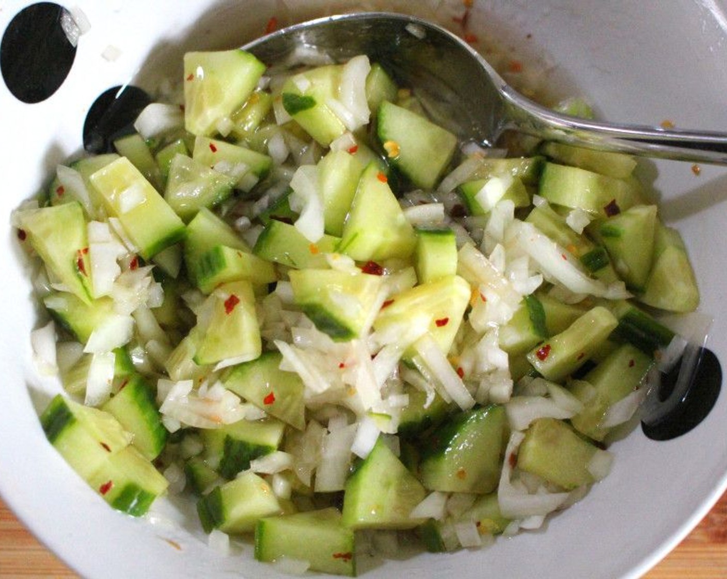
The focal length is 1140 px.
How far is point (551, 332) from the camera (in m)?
0.265
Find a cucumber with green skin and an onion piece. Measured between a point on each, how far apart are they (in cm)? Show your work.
Cucumber with green skin: pixel (138, 208), depth ≈ 25.7 cm
Onion piece: pixel (307, 202), depth ≈ 26.0 cm
Difference in the image plane ≈ 3.8 cm
Depth difference = 26.0 - 25.7 = 0.3 cm
Distance = √(difference in the image plane² + depth difference²) = √(3.8² + 0.3²) = 3.8 cm
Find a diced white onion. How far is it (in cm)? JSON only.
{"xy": [443, 371], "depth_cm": 25.3}
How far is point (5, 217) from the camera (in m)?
0.253
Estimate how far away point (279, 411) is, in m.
0.256
